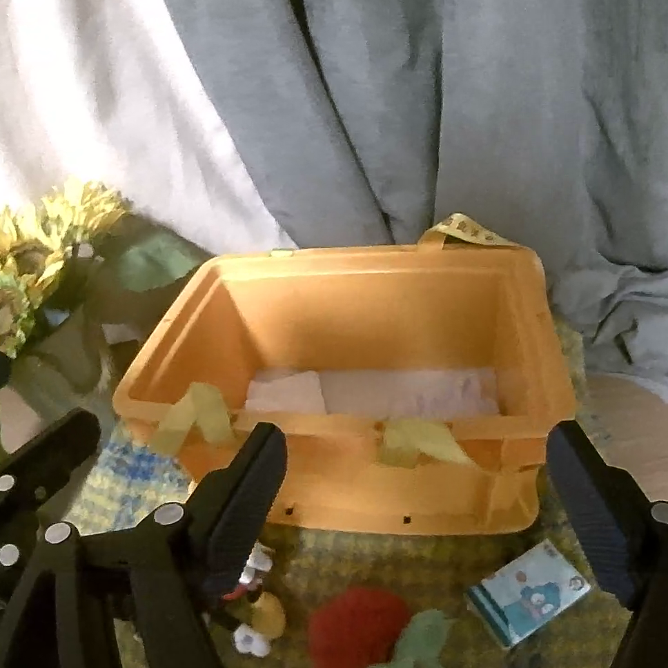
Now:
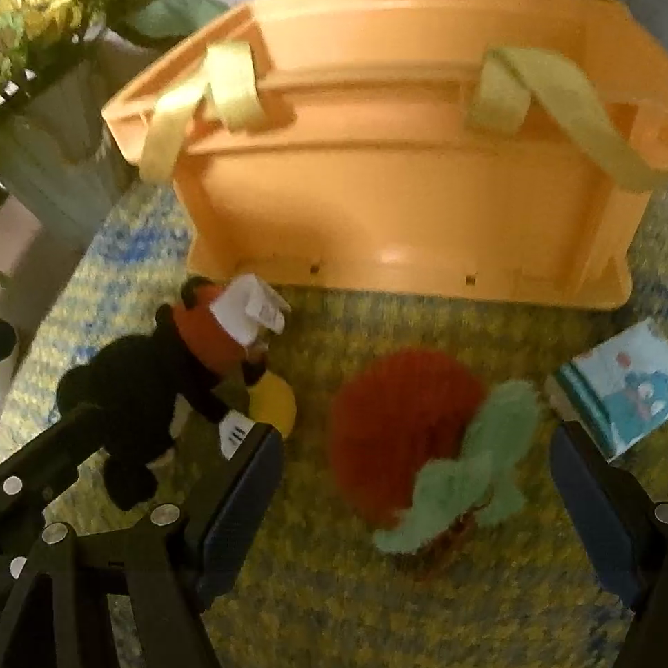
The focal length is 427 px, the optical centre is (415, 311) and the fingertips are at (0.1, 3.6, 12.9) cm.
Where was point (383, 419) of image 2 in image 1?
[340, 638]
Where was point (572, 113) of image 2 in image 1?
[448, 461]
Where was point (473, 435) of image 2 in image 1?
[399, 647]
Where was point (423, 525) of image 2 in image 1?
out of view
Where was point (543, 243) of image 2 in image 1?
[458, 495]
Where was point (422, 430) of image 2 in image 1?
[364, 646]
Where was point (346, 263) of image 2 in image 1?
[313, 509]
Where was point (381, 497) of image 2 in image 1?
out of view
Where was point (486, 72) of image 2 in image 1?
[388, 433]
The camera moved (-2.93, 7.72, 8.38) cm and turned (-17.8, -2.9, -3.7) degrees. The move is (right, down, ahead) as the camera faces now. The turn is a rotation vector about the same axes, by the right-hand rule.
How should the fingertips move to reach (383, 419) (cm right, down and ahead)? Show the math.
Same point in image 1: (340, 638)
Lens distortion: too large to triangulate
Estimated depth ≈ 15.6 cm
Right of the camera = (x - centre x) * depth / focal length = (383 - 415) * 15.6 / 427 = -1.2 cm
Down from the camera = (y - centre y) * depth / focal length = (419 - 311) * 15.6 / 427 = 3.9 cm
From the fingertips = (right, down, depth) - fingertips = (-1.2, 3.9, 15.6) - (0.1, 3.6, 12.9) = (-1.3, 0.3, 2.7) cm
Would the fingertips close on that exact spot? no
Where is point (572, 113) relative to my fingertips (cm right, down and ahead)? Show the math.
Same point in image 1: (448, 461)
Lens distortion: too large to triangulate
Estimated depth ≈ 12.7 cm
Right of the camera ≈ 5.3 cm
Down from the camera ≈ -6.7 cm
From the fingertips = (right, down, depth) - fingertips = (5.3, -6.7, 12.7) - (0.1, 3.6, 12.9) = (5.2, -10.3, -0.2) cm
Would the fingertips close on that exact spot? no
